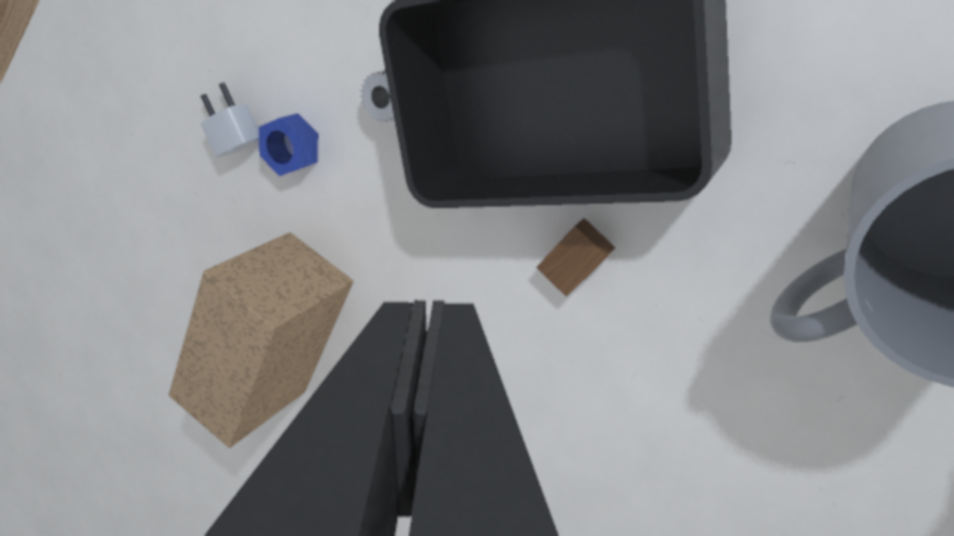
Which direction, left or right, aligns the end effector with the gear at pixel (377, 97)?
Left.
How far is the mug at pixel (892, 252) beyond where the jaws currently end, along the gripper axis (inches)?
7.7in.
Work out how far left or right the bin at pixel (558, 100) is from the claw. Answer in inches.
1.5in right.
What's the forward offset of the gear at pixel (377, 97) from the fingertips along the tool axis (inches)?
11.8in.
Approach-axis distance from fingertips to the box at pixel (257, 335), please. Answer in inches.
9.7in.
